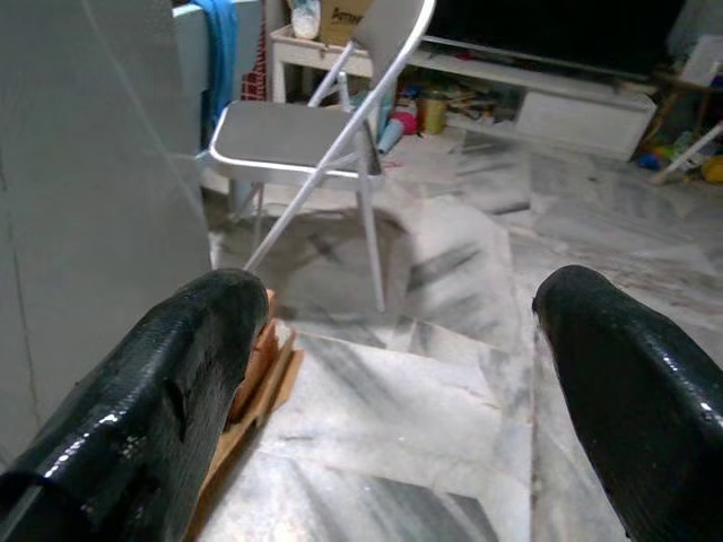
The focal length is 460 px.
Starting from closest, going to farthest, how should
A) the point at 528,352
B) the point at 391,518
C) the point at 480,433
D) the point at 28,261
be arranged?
the point at 28,261 < the point at 391,518 < the point at 480,433 < the point at 528,352

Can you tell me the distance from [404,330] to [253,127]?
60.8 cm

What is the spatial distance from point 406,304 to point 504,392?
1.096ft

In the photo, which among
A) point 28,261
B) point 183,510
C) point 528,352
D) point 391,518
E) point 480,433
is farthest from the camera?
point 528,352

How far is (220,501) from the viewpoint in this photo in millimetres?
797

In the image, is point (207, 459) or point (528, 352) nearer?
point (207, 459)

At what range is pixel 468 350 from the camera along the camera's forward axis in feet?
3.68

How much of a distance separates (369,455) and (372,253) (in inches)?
17.19

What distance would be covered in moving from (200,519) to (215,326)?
0.85m

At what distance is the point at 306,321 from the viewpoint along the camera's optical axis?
3.739ft

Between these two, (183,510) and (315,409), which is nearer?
(183,510)

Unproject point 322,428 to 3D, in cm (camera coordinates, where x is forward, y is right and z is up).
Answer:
(92.2, -7.9, -32.7)

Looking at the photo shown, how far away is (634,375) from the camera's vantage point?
2.70 inches

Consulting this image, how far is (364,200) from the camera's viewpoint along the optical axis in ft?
3.19

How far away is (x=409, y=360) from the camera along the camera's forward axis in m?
1.08

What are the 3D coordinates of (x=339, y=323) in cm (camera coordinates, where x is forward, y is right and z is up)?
(114.5, -5.5, -14.3)

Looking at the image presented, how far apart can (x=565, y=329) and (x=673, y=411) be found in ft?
0.09

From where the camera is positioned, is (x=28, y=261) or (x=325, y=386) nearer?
(x=28, y=261)

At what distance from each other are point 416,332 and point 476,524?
451 millimetres

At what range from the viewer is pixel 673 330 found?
0.07m

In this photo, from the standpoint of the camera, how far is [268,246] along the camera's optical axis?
3.320 ft

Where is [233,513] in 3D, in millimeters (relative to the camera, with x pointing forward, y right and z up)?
(786, -221, -426)

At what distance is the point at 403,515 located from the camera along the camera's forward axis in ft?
2.68
